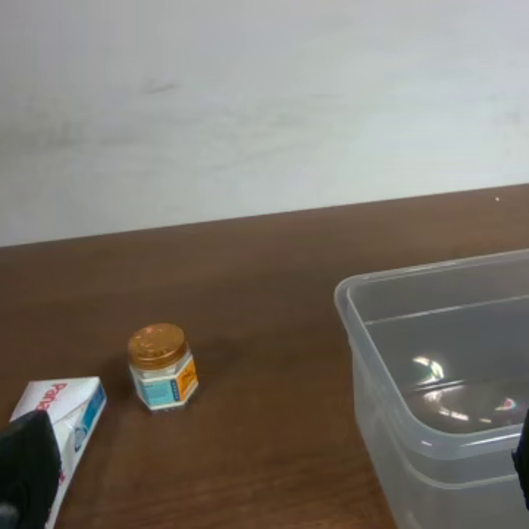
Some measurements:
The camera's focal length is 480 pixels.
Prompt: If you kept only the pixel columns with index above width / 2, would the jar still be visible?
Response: No.

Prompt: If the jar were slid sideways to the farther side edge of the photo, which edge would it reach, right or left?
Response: Right.

